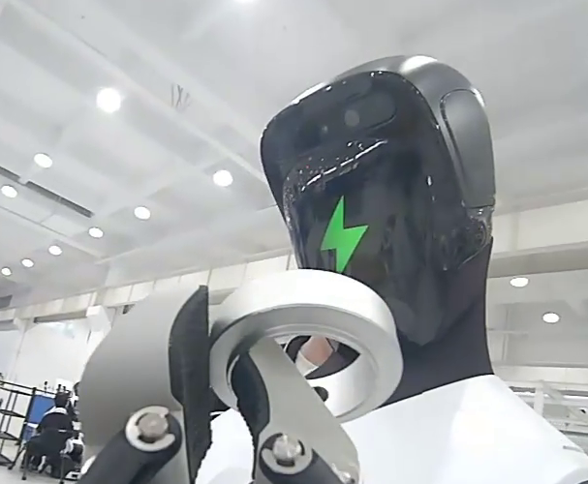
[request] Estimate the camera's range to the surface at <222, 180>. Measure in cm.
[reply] Roughly 562.3cm.
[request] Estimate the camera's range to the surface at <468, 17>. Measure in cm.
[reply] Roughly 406.3cm.
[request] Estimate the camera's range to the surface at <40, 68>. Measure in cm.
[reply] Roughly 468.3cm.
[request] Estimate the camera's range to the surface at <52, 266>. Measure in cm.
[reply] Roughly 723.6cm.
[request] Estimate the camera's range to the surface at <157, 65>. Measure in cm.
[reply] Roughly 451.1cm.
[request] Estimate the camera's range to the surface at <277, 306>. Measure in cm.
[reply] Roughly 11.0cm.
